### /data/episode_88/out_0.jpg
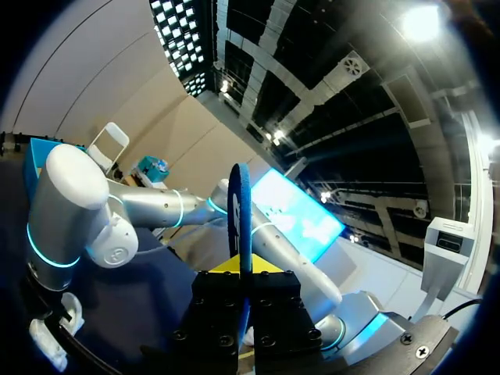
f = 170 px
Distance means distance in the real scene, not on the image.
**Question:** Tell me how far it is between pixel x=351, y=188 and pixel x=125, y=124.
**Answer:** 755 centimeters.

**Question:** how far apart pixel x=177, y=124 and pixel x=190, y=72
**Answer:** 576 centimeters.

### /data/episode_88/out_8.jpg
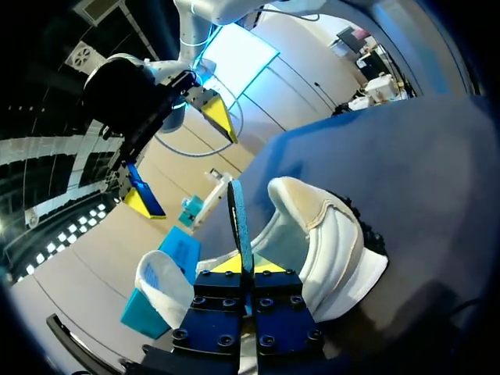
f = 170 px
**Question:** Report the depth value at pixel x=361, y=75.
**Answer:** 176 centimeters.

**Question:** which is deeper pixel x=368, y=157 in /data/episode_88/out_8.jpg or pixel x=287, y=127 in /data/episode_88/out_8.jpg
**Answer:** Pixel x=287, y=127 in /data/episode_88/out_8.jpg.

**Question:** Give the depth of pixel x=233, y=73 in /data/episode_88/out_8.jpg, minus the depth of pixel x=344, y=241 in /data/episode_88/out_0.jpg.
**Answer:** -110 centimeters.

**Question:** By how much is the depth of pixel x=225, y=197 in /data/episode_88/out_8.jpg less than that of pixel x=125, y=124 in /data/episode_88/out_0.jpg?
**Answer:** 90 centimeters.

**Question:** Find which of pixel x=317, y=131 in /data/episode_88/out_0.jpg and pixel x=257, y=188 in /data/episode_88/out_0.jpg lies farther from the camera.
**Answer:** Pixel x=317, y=131 in /data/episode_88/out_0.jpg.

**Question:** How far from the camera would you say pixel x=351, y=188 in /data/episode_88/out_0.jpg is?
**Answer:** 605 centimeters.

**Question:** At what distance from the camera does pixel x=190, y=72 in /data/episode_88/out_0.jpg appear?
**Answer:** 571 centimeters.

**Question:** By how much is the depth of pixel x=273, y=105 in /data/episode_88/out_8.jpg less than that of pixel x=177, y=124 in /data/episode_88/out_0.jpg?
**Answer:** 30 centimeters.

